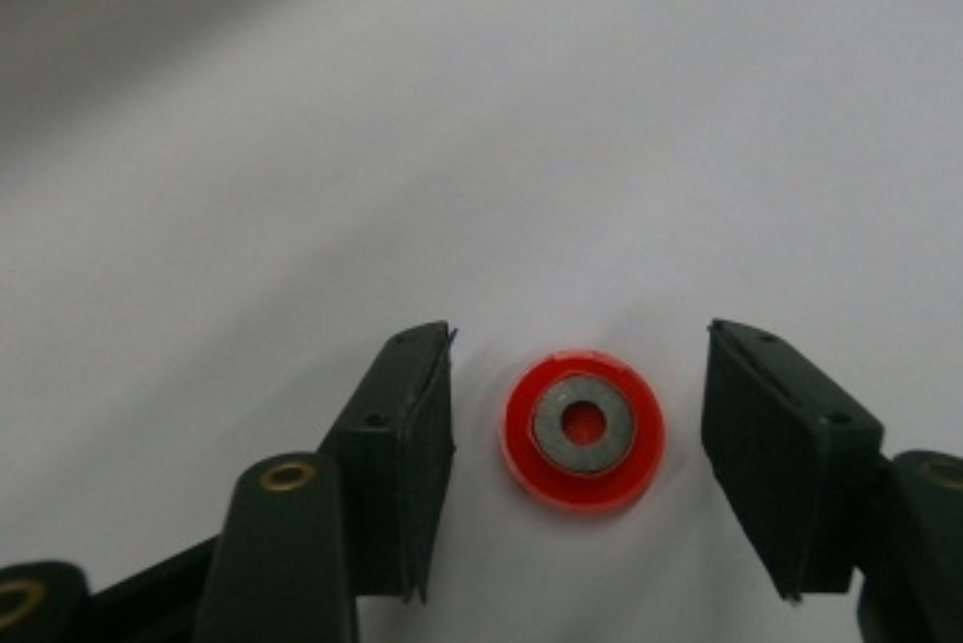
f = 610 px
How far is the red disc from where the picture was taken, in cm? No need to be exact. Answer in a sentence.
The camera is separated from the red disc by 10 cm.
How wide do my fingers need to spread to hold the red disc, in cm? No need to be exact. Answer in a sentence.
The red disc is roughly 3 cm across.
